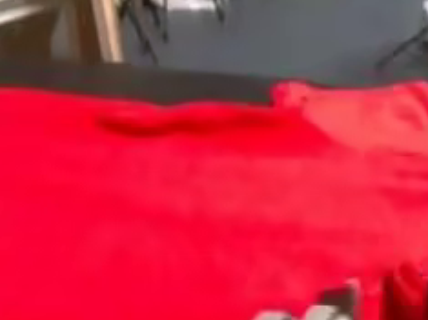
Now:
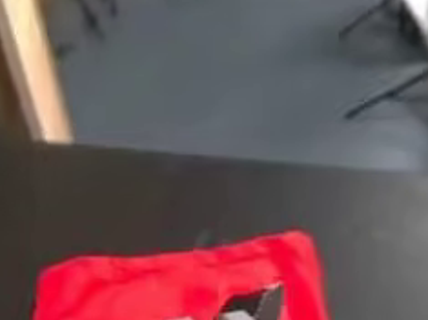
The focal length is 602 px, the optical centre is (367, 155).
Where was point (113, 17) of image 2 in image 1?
[165, 43]
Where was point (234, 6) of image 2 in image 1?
[276, 37]
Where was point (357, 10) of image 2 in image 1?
[394, 43]
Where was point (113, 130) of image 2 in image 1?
hidden
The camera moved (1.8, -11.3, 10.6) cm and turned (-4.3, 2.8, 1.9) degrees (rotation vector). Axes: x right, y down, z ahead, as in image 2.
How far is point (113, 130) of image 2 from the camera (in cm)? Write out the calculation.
Match in image 1: hidden, so can't triangulate
Depth by eye ≈ 227.3 cm
